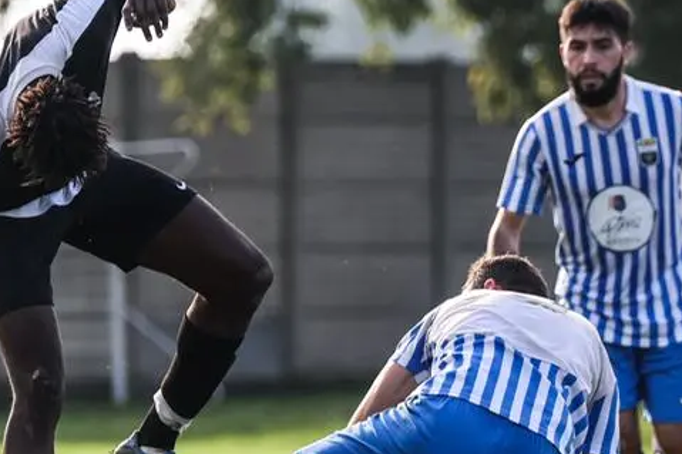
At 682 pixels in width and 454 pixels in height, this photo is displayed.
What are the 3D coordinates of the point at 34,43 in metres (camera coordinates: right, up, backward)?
(-0.97, 0.58, -12.92)

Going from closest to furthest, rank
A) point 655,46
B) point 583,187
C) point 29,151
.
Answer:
point 29,151 < point 583,187 < point 655,46

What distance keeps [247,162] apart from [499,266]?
1464 inches

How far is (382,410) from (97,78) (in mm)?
1456

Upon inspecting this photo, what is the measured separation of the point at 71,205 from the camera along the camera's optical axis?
13.4m

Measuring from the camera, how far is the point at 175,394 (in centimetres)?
1455

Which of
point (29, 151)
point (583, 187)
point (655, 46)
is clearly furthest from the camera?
point (655, 46)

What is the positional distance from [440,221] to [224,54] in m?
4.91

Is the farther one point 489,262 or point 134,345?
point 134,345

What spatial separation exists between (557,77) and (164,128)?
5134 millimetres

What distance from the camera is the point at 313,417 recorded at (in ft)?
146

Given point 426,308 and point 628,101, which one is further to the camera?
point 426,308

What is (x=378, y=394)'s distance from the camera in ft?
42.0

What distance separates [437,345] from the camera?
41.2 ft

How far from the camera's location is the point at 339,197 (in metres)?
50.6

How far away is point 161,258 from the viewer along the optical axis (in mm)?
14210

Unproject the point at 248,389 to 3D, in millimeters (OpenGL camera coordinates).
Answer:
(-1141, -2001, -50183)

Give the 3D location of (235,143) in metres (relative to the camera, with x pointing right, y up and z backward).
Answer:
(-1.30, 1.04, -50.22)

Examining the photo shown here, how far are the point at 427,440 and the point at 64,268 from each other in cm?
3637

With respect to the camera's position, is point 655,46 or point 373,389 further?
point 655,46

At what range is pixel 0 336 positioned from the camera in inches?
505

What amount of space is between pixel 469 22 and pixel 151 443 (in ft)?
114

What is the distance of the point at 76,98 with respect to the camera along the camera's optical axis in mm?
12456
